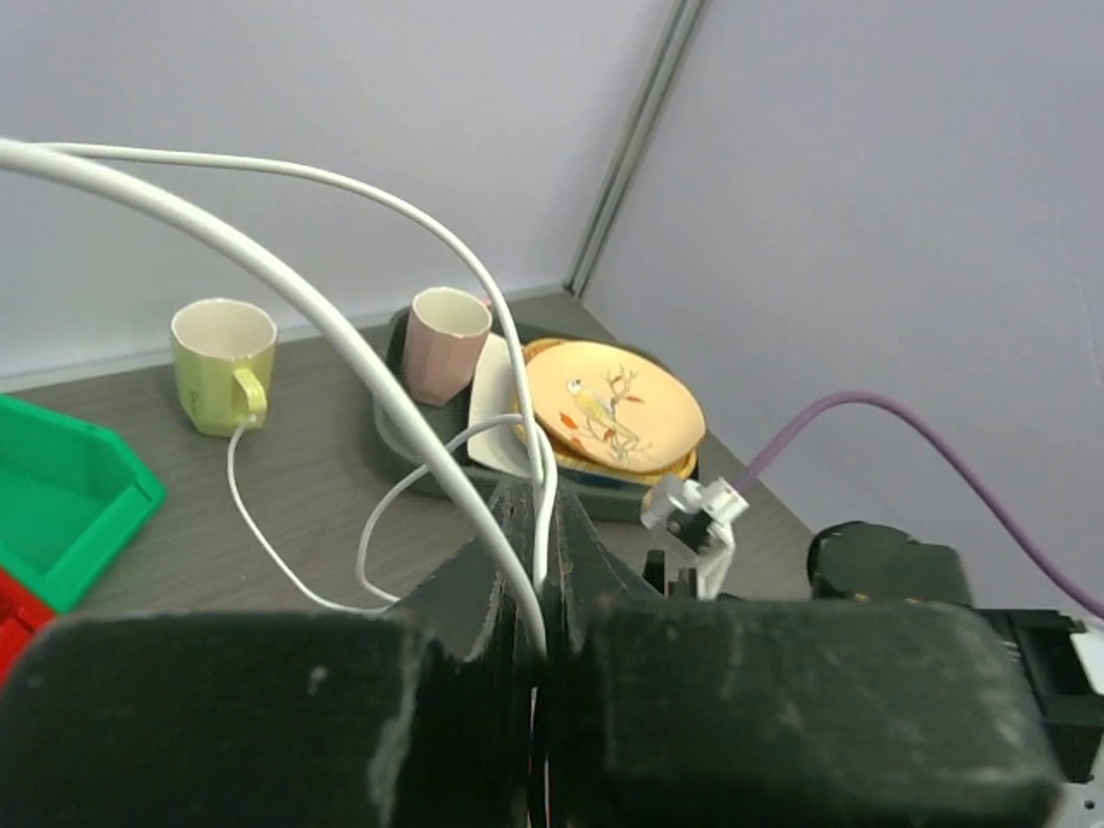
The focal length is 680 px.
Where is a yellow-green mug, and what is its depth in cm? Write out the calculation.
Location: (225, 337)
Endpoints: (224, 299), (224, 435)
Span in pixels = 435 − 299 = 136 px
Physical span ≈ 12.3 cm
Distance from the camera = focal length × physical span / span in pixels = 680 × 12.3 / 136 = 61.5 cm
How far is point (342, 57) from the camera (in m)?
0.616
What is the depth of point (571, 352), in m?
0.764
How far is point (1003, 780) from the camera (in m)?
0.029
